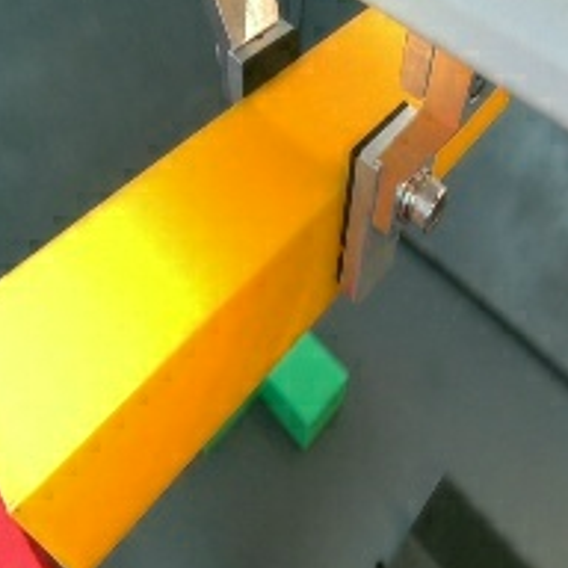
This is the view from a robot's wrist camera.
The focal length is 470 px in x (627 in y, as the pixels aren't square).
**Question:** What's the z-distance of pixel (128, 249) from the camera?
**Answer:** approx. 11.0 cm

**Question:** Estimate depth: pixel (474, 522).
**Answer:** approx. 28.9 cm

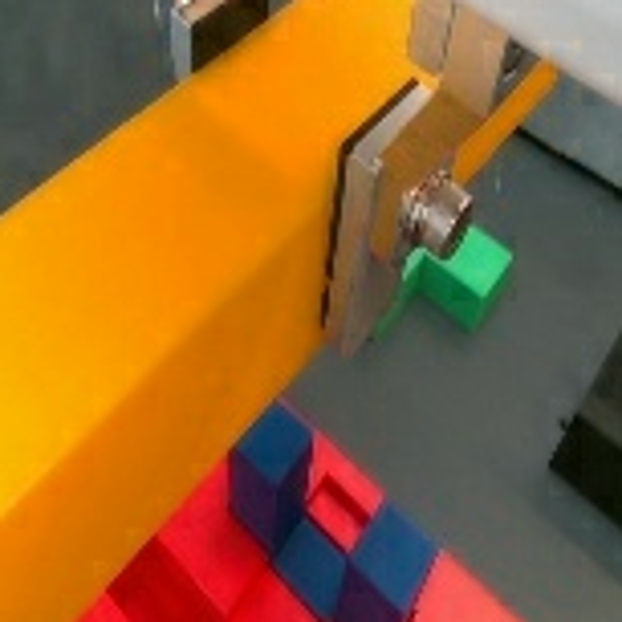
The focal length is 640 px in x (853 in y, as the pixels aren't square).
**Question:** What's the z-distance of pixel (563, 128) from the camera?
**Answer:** approx. 60.7 cm

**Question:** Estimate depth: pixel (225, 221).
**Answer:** approx. 12.0 cm

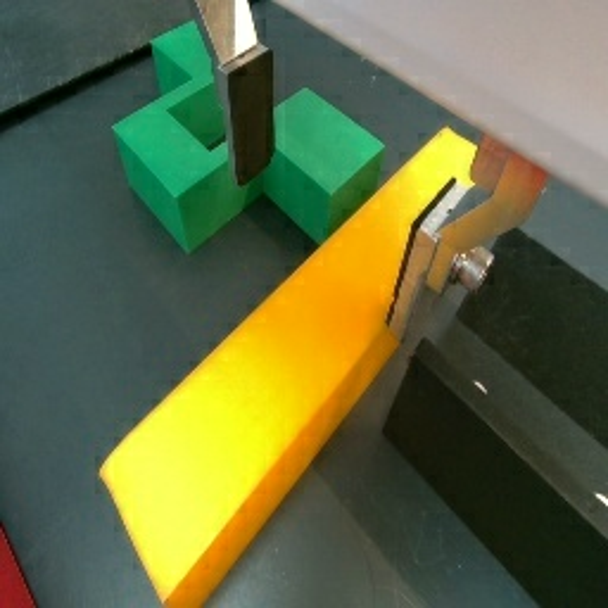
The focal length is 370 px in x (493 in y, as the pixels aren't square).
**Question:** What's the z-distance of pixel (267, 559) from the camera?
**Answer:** approx. 13.4 cm

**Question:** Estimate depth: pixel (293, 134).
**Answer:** approx. 20.1 cm

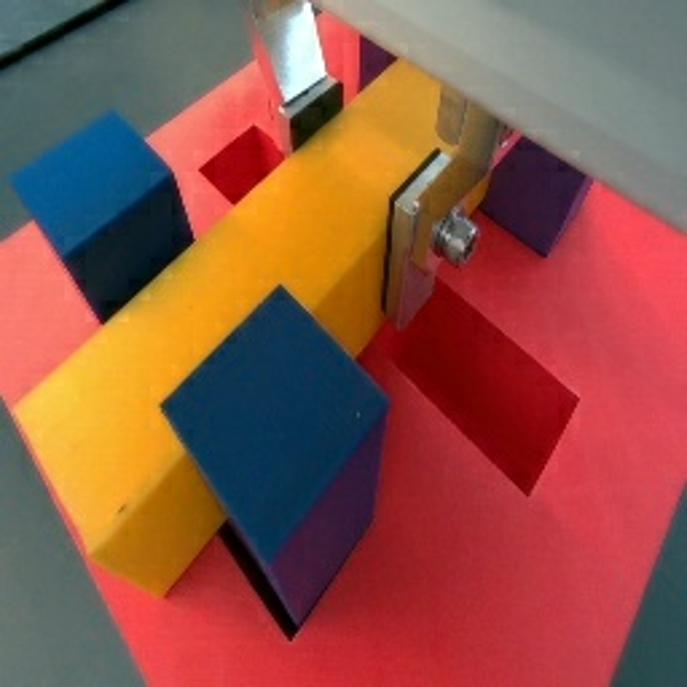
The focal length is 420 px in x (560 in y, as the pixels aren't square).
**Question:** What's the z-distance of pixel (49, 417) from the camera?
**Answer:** approx. 9.2 cm

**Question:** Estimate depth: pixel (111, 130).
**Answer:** approx. 11.1 cm

